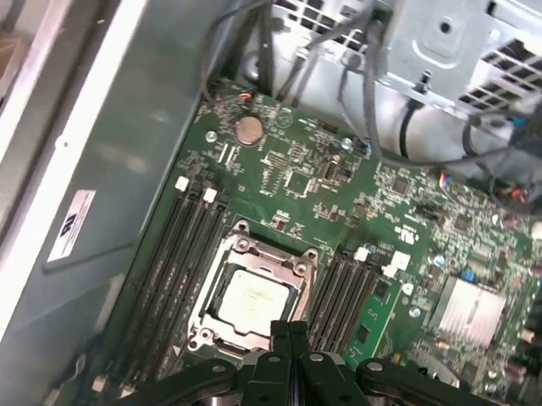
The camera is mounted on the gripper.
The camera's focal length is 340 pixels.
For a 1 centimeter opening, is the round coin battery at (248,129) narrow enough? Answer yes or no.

No.

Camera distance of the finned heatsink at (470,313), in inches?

The camera is 9.9 inches from the finned heatsink at (470,313).

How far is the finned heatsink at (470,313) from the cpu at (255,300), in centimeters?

16.3 centimeters or so.

